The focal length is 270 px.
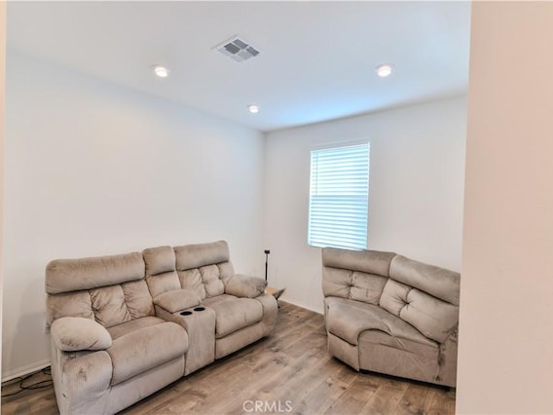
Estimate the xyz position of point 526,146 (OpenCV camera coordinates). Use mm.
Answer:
(449, -110, 501)

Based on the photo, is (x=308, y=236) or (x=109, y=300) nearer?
(x=109, y=300)

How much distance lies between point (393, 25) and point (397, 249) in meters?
2.36

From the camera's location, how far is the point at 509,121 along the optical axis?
1.73 feet

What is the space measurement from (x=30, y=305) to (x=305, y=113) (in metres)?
3.52

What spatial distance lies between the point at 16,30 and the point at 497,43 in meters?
2.80

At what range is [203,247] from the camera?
3233mm

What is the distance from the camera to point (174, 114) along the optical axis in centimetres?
321

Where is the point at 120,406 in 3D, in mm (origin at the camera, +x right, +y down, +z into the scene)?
(-1095, 1393, 1803)

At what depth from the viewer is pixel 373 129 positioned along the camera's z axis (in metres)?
3.46

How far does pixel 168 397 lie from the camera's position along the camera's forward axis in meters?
2.04

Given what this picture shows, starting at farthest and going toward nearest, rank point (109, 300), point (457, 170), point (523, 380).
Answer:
point (457, 170), point (109, 300), point (523, 380)

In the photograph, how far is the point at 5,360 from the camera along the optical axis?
2.10 metres

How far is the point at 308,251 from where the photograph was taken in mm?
4067

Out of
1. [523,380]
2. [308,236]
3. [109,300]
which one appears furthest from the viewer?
[308,236]

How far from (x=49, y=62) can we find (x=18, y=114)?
533 mm

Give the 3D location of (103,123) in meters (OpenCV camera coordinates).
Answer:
(-1.77, -0.86, 2.63)

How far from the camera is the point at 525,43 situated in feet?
1.67

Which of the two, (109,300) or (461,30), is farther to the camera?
(109,300)

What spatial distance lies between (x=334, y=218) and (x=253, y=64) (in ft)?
7.60

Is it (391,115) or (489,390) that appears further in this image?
(391,115)

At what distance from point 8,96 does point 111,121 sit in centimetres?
78

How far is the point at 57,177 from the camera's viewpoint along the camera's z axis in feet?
7.69
